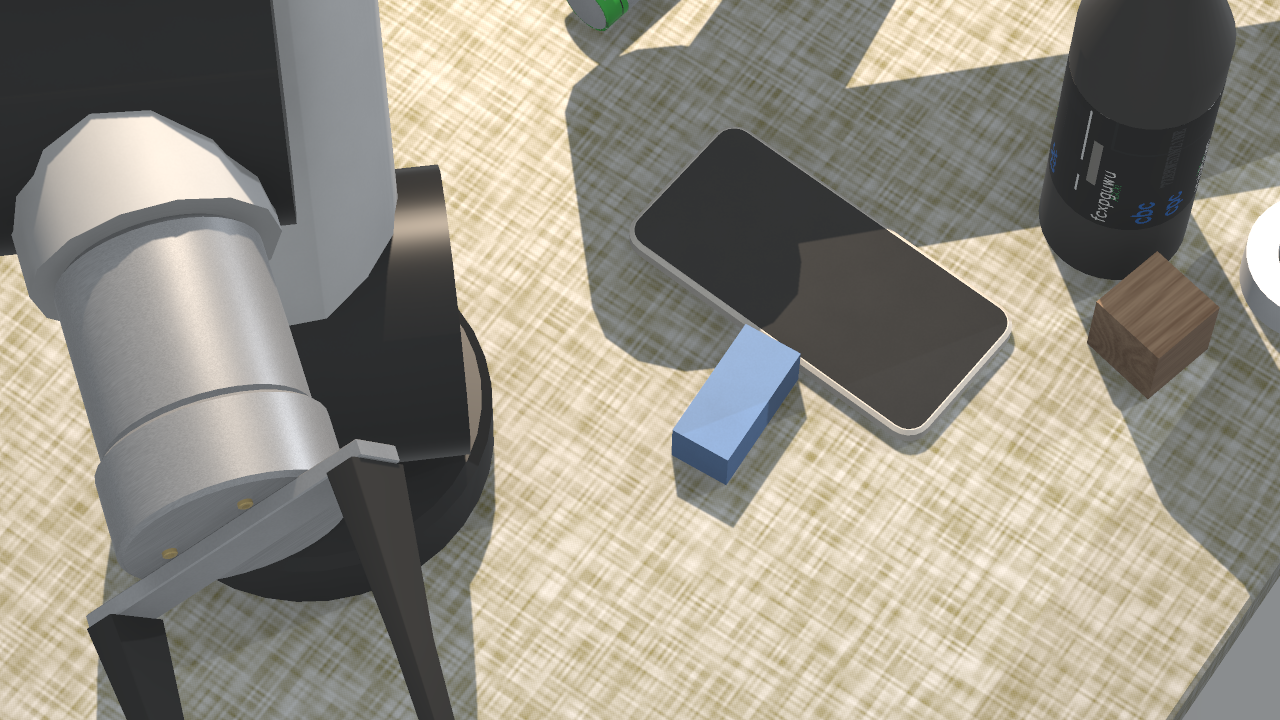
When the phone seen at 821,282 and point 39,137 are compared by camera distance, the farther is the phone seen at 821,282.
The vector from point 469,16 to the block seen at 1152,325 has a length of 0.32 metres.
The distance between the camera and the block seen at 1152,325 comes out to 1.52 metres.
Of the pair point 1256,247 and point 1201,697, the one farther out is point 1201,697.
